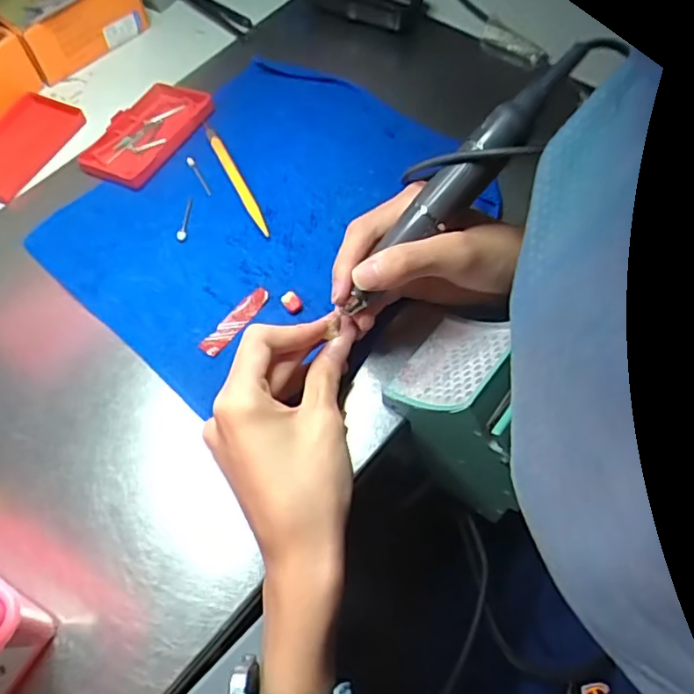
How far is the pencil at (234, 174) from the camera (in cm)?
47.7
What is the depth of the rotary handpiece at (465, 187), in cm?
33.7
